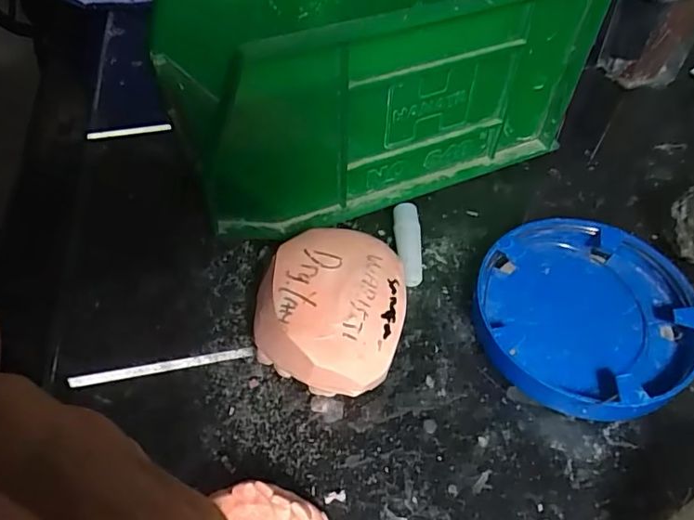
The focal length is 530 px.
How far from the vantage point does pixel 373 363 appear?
6.70 inches

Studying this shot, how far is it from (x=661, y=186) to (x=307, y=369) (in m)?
0.192

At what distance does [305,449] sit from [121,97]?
23.1 cm

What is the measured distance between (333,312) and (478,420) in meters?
0.063

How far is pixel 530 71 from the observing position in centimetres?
22.0

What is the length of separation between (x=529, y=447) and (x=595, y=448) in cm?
2.1

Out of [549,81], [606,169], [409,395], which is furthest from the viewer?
[606,169]

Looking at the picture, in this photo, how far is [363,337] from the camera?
0.566ft

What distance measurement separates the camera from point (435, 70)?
19.5 centimetres

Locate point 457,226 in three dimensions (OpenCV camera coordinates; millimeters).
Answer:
(49, -15, 234)

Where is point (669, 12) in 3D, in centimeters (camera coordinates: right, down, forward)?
(16.0, -12.3, 26.1)

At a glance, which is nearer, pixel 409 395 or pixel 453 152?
pixel 409 395

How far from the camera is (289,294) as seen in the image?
176mm

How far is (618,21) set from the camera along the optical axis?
28.9 cm

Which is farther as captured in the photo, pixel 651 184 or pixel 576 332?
pixel 651 184

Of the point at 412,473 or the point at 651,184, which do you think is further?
the point at 651,184

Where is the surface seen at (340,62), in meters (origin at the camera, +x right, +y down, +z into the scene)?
(-0.002, -0.063, 0.171)

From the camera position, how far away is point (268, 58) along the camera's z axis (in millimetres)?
164

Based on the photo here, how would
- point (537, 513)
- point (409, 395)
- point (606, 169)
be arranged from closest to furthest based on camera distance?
point (537, 513) → point (409, 395) → point (606, 169)

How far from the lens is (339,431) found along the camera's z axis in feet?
0.591

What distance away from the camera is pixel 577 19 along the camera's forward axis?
0.208m

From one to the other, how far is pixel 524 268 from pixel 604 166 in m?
0.085

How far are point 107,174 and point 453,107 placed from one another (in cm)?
19.9
